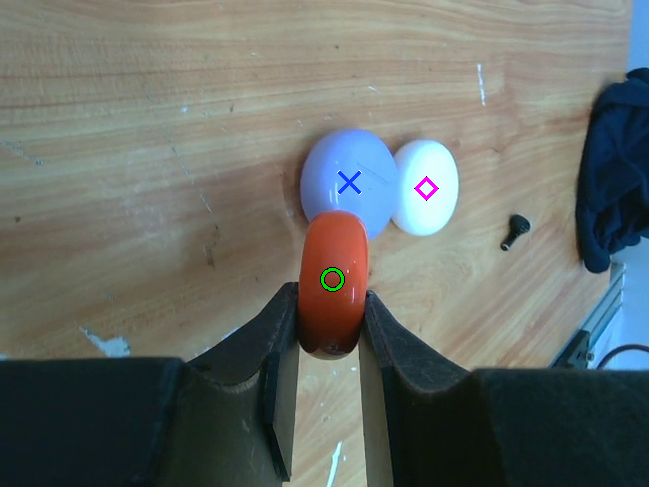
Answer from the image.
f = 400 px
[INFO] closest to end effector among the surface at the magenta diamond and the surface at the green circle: surface at the green circle
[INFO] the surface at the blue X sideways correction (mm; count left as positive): -7
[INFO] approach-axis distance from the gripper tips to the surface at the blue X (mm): 39
